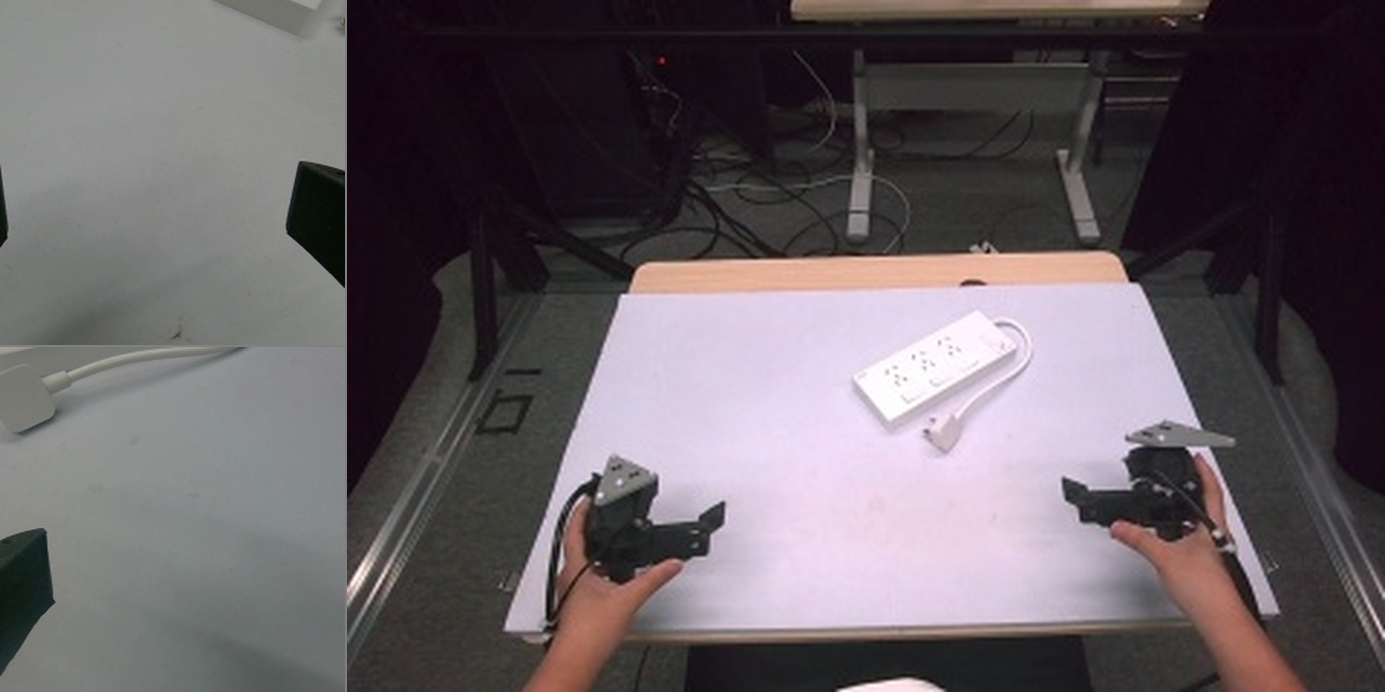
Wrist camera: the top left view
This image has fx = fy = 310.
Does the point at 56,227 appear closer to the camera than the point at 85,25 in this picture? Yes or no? Yes
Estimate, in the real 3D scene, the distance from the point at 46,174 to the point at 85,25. 13.0 cm
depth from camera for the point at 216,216 16.1 cm
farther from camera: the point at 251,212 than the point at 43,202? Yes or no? Yes
